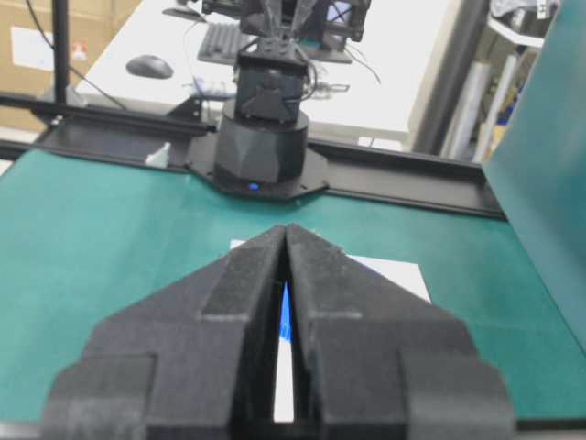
> which is nearer, pixel (176, 84) or pixel (287, 72)
Pixel (287, 72)
> How far does pixel (477, 204) lie from the point of view of this shot? Use centimetres. Roughly is fine.
84cm
> Depth-wise, pixel (135, 186) or pixel (135, 72): which comes first?
Pixel (135, 186)
> I'm trying to tell which is farther from the camera, pixel (407, 273) or pixel (33, 101).
Pixel (33, 101)
